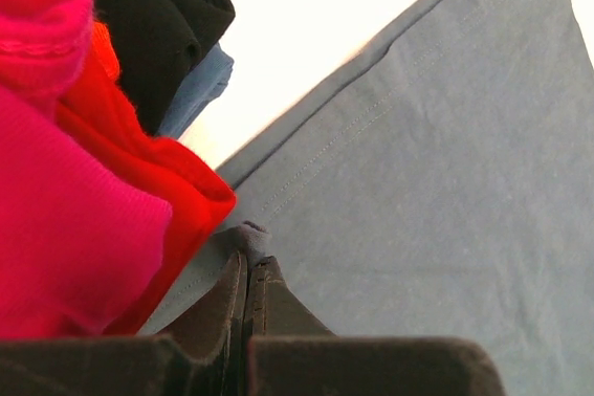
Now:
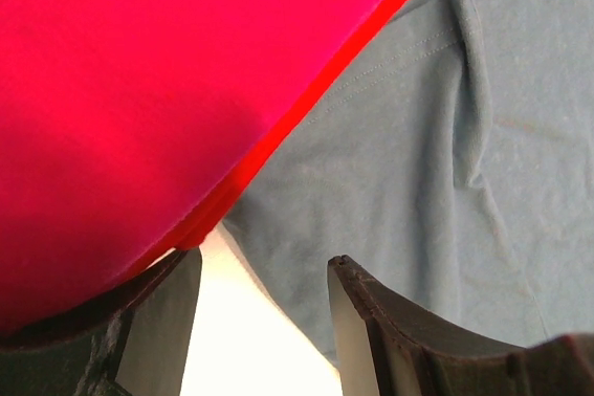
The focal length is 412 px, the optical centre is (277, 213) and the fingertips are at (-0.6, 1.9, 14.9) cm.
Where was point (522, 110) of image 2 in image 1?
[412, 255]
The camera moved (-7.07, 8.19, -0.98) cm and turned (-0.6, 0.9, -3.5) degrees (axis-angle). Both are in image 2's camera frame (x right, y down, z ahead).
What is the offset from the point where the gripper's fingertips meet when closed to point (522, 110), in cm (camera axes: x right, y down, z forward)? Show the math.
Same point in image 1: (412, 255)
Lens distortion: small
Corrected for the turn = (412, 255) rotated by (0.6, -0.9, 3.5) degrees = (402, 258)
Parallax in y = 258 − 110 = 148 px
Pixels from centre = 258 − 213 = 45 px
Depth = (focal length × move down − pixels from centre × move ahead) / parallax = (412 × 8.19 − 45 × (-0.98)) / 148 = (3374.28 − (-44.1)) / 148 = 3418.38 / 148 = 23.1 cm
Right of the camera ≈ 14.0 cm
Down from the camera ≈ -5.8 cm
Offset = (right, down, depth) − fingertips = (14.0, -5.8, 23.1) − (-0.6, 1.9, 14.9) = (14.6, -7.7, 8.2) cm
Between the fingers? no
